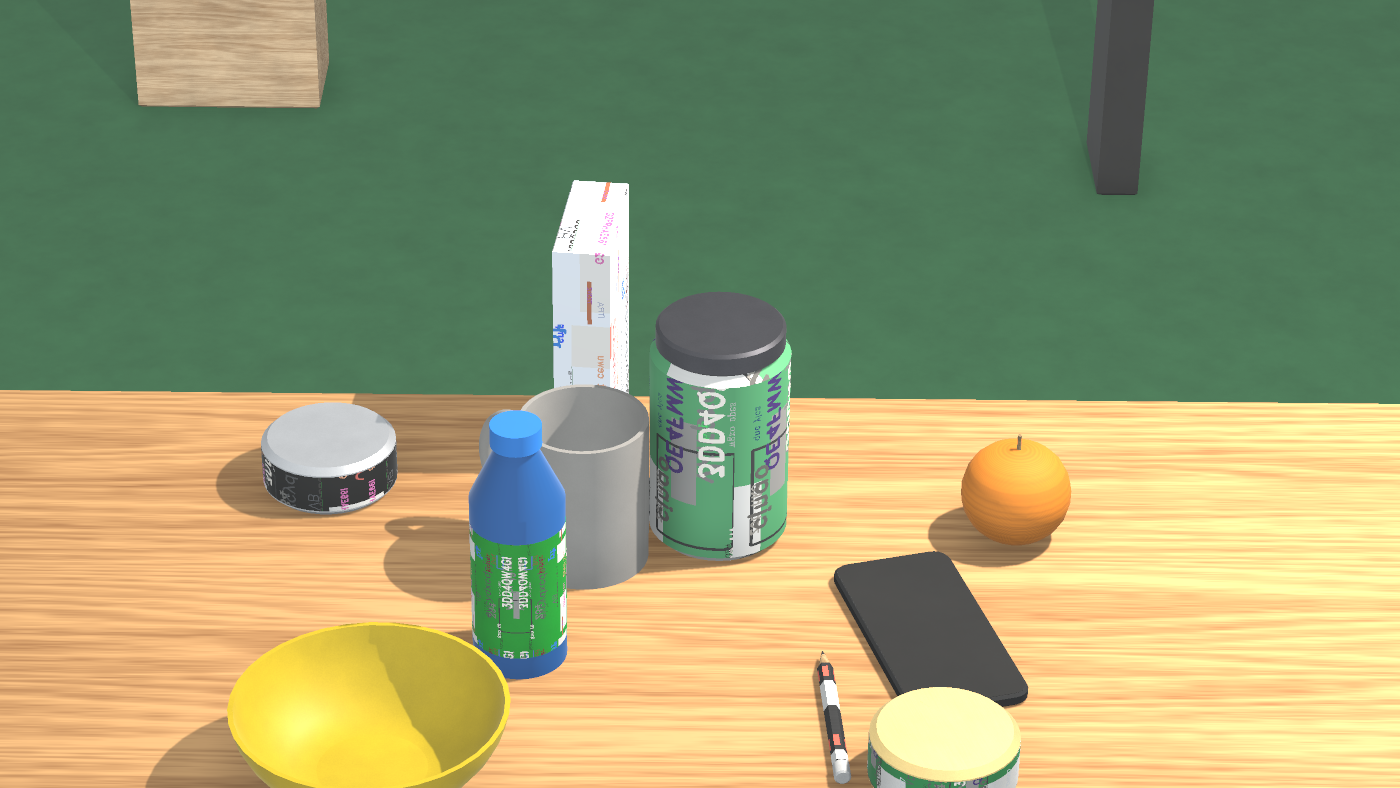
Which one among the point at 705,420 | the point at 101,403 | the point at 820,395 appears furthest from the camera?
the point at 820,395

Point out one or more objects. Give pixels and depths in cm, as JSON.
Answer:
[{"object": "bowl", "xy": [369, 709], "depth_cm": 200.5}, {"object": "can", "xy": [943, 742], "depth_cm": 194.2}]

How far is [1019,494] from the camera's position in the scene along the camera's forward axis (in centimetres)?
213.1

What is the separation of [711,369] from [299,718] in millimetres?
320

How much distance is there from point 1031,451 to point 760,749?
285 mm

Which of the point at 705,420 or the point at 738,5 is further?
the point at 738,5

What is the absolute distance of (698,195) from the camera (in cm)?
451.5

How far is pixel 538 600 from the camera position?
2.02 metres

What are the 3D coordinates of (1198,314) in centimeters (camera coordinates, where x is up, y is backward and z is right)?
(9.7, -427.0, 60.9)

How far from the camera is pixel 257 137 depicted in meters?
4.64

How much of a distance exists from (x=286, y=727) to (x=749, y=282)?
2.38 meters

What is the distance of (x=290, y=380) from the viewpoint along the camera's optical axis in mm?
4117

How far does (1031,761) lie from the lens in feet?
6.51

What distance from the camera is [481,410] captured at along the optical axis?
7.541 ft

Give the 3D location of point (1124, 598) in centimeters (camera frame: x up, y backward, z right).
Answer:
(-12.4, -212.3, 25.8)

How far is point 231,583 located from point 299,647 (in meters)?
0.15

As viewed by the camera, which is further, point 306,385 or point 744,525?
point 306,385

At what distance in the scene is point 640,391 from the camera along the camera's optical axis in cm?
410.4
